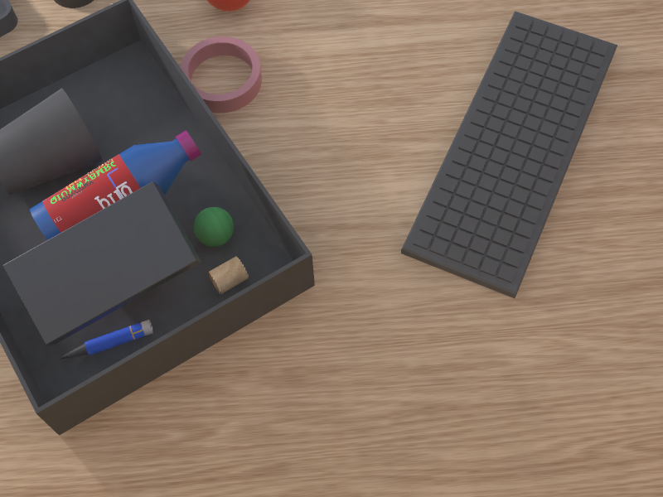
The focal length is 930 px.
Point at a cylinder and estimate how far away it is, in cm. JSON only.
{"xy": [228, 275], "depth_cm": 96.6}
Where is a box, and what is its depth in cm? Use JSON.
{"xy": [101, 263], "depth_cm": 89.1}
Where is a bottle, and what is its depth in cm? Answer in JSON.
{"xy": [114, 182], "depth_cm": 92.9}
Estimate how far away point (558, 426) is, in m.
0.917
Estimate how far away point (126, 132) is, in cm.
108.0
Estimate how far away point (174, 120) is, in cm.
108.6
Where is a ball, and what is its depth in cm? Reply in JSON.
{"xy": [213, 226], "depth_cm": 97.6}
